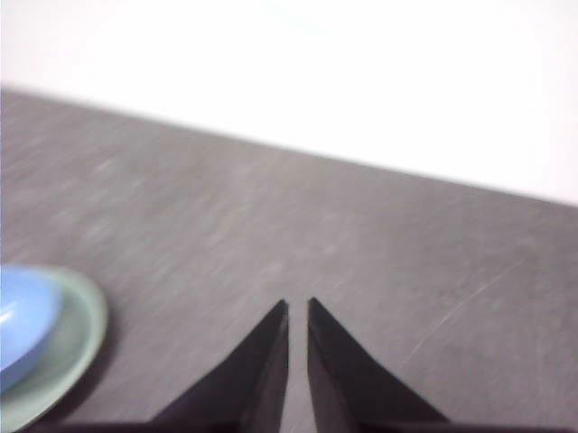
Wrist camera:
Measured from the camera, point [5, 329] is 40 cm away.
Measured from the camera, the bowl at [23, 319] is 40 cm away.
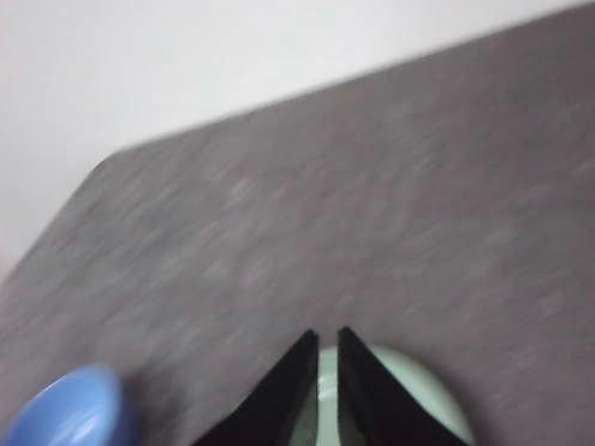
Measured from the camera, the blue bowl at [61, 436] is 51 cm away.
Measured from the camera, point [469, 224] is 44 cm away.
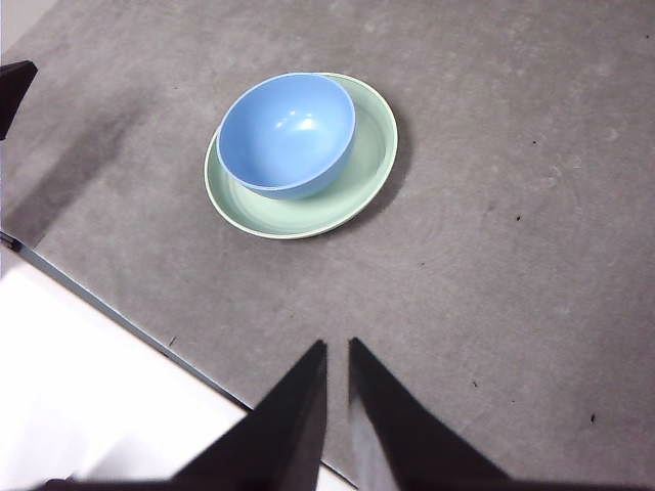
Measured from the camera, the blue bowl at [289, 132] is 48 cm away.
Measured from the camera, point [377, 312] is 39 cm away.
